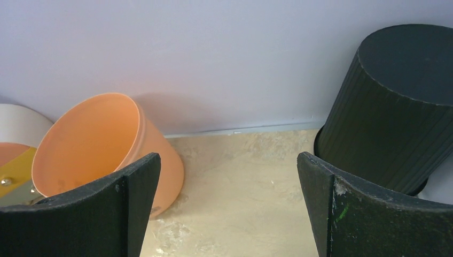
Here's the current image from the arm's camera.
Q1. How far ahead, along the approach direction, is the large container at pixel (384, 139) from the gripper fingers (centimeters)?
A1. 12.9 centimeters

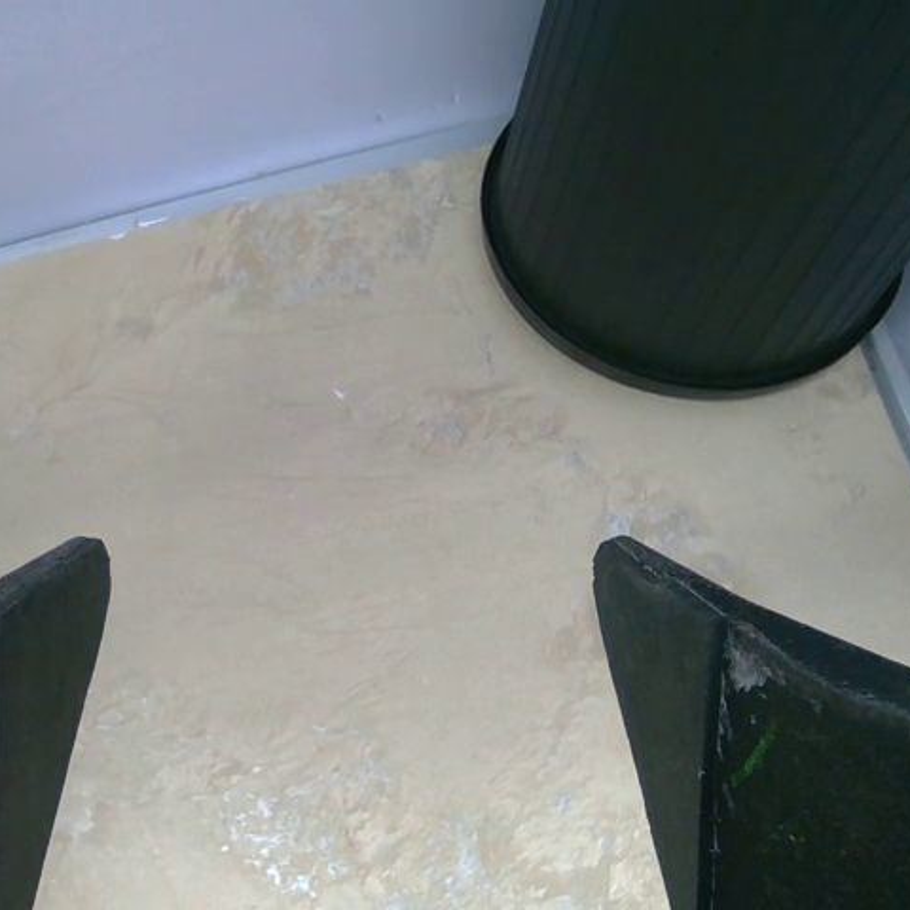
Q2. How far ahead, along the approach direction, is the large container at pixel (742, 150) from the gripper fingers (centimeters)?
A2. 20.6 centimeters

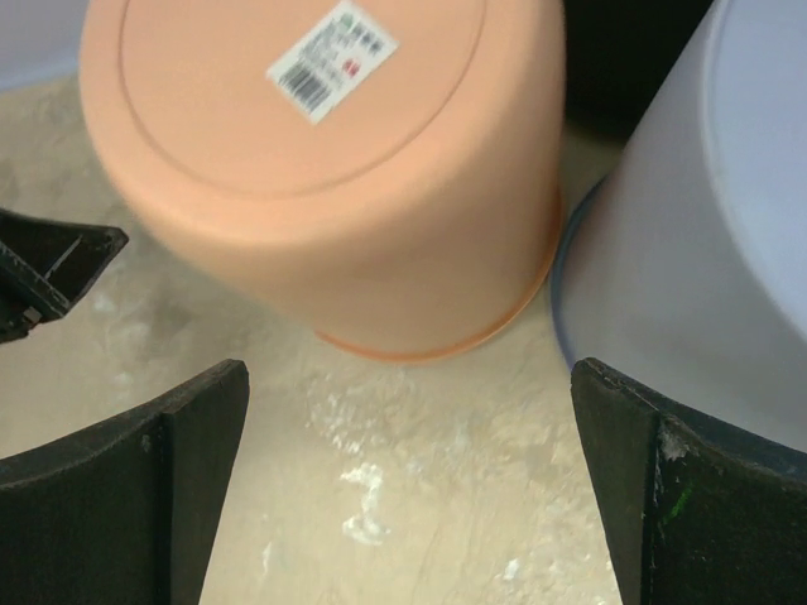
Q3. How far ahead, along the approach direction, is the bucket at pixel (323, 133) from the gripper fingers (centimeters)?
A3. 9.0 centimeters

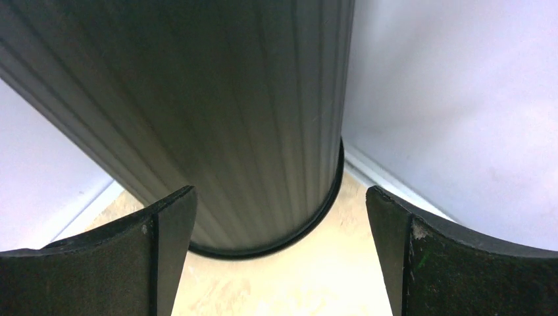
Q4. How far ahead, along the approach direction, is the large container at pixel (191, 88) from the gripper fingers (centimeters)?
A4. 2.4 centimeters

